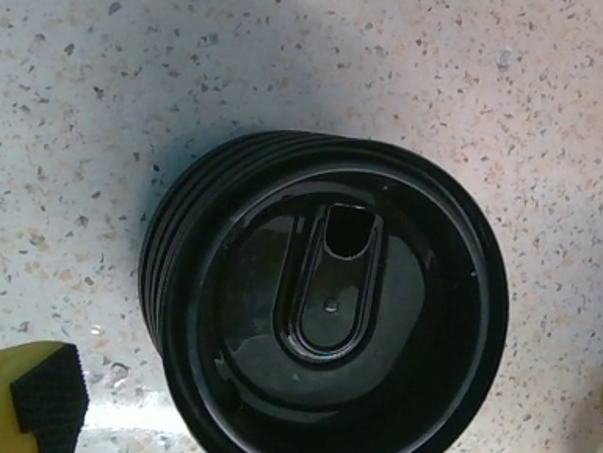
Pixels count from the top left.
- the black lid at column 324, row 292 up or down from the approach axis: down
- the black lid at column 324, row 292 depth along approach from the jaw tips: 0.064 meters
